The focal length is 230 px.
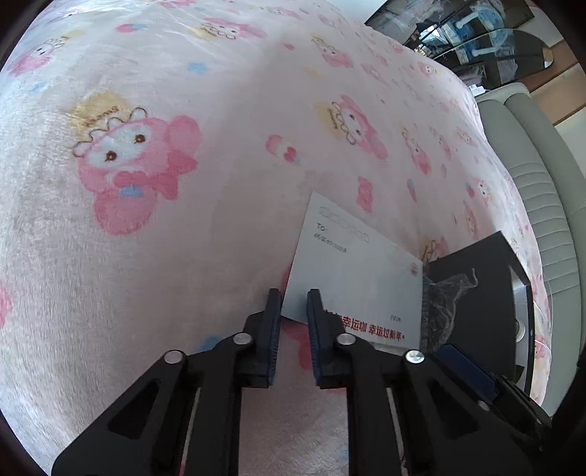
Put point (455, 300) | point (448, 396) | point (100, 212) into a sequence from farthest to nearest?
point (455, 300) → point (100, 212) → point (448, 396)

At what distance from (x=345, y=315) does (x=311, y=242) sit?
0.165 feet

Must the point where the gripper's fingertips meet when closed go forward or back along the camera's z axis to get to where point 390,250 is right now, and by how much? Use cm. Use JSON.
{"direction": "forward", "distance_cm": 4.5}

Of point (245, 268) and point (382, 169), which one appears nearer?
point (245, 268)

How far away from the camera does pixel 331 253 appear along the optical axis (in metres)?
0.140

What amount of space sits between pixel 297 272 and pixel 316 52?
0.299 meters

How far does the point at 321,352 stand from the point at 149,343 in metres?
0.072

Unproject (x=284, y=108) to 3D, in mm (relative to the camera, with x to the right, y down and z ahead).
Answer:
(-6, -106, 162)

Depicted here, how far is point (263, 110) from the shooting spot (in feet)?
0.490

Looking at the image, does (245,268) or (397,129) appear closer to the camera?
(245,268)

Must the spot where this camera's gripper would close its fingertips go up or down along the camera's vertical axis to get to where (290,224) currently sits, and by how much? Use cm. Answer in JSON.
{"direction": "up", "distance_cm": 4.3}

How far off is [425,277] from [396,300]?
2.46 inches

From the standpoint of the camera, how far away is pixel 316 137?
17.0 centimetres

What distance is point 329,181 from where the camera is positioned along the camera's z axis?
16.1 cm

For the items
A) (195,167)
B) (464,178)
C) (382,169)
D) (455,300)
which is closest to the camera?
(195,167)

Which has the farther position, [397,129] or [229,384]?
[397,129]

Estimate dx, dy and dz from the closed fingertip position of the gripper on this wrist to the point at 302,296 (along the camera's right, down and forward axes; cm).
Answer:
(0.6, -0.3, -1.0)

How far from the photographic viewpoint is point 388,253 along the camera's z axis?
0.172 metres

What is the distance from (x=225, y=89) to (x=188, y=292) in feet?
0.476

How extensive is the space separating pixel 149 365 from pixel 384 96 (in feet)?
1.435

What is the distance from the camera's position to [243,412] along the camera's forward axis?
0.275 ft

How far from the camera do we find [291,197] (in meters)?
0.138

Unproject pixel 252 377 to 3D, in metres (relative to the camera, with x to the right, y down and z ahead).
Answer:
(-0.013, 0.047, 0.065)

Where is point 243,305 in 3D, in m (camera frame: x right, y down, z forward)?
(-0.023, 0.032, 0.103)

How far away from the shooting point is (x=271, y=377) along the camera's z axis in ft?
0.225

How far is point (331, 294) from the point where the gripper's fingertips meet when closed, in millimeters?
24

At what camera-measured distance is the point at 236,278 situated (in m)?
0.106
